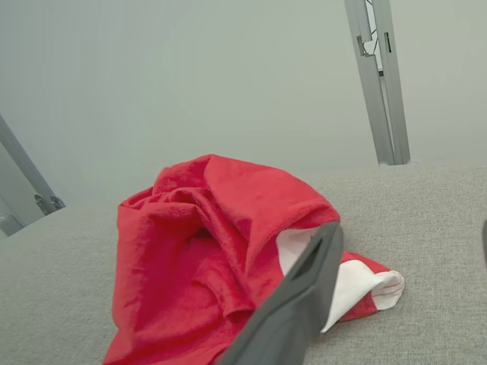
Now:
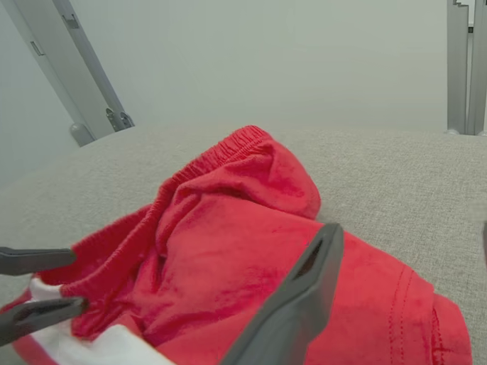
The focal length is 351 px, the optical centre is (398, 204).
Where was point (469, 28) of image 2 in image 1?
[379, 72]
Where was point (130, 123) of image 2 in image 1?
[61, 205]
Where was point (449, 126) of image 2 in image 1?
[380, 161]
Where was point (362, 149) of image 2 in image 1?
hidden
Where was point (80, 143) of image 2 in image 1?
[8, 233]
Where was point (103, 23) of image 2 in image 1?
[24, 111]
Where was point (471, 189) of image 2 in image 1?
[384, 210]
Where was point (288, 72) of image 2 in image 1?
[220, 133]
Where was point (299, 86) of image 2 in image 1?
[233, 144]
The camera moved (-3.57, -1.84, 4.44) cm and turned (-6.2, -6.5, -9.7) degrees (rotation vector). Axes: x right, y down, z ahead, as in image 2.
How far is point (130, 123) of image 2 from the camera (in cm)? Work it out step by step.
In image 1: (61, 205)
Lens distortion: too large to triangulate
Estimated depth ≈ 103.8 cm
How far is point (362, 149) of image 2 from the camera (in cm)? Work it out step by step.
In image 1: hidden, so can't triangulate
Estimated depth ≈ 39.5 cm
